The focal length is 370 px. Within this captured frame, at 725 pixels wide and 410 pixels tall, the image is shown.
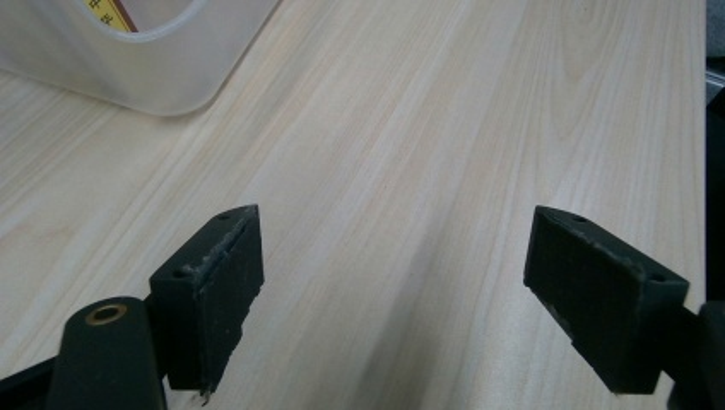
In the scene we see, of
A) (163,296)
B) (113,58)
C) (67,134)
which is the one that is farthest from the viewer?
(67,134)

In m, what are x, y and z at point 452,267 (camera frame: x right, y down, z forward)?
(0.036, 0.025, 0.148)

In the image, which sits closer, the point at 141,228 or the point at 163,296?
the point at 163,296

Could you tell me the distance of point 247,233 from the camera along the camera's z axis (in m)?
0.082

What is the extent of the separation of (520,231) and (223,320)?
12.7 cm

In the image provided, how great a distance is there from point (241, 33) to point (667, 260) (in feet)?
0.705

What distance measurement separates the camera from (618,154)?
0.178 meters

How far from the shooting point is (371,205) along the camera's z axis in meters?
0.158

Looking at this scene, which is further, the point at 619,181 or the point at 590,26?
the point at 590,26

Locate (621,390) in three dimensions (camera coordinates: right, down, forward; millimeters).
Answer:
(49, 35, 70)

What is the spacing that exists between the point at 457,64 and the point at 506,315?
0.431 feet

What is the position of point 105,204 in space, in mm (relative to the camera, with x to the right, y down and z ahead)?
(-105, -1, 151)

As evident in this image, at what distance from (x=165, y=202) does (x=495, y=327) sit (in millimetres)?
140

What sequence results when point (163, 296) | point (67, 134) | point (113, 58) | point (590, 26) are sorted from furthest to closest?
1. point (590, 26)
2. point (67, 134)
3. point (113, 58)
4. point (163, 296)

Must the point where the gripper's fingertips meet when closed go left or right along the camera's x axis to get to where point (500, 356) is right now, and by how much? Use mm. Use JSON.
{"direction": "right", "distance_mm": 40}

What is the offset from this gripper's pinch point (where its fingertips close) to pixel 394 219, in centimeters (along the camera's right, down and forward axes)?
(0.4, -0.2, 4.2)

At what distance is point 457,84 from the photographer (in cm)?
19.2

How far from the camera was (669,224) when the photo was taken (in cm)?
16.2

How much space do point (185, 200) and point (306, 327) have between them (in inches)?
2.88

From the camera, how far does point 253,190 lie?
0.517 ft

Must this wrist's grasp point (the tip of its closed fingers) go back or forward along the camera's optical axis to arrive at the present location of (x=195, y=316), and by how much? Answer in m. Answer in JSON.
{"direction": "back", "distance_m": 0.050}

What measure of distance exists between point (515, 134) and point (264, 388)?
15.5 cm

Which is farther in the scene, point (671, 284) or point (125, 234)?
point (125, 234)

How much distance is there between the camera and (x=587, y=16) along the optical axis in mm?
224

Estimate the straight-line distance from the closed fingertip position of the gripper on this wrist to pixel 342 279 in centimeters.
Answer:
4.0

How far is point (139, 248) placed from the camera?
143mm

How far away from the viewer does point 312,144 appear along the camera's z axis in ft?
0.557
